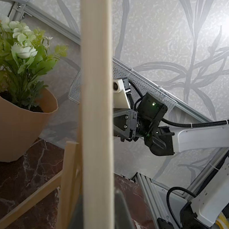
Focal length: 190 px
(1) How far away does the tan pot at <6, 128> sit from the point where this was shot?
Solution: Approximately 18.0 in.
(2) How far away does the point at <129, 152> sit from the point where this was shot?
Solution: Approximately 35.3 in.
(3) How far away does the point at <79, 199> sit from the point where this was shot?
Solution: Approximately 3.2 in.
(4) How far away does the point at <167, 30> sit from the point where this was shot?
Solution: Approximately 27.7 in.
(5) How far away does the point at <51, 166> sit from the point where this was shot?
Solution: Approximately 25.0 in.
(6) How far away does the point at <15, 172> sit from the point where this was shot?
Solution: Approximately 20.9 in.
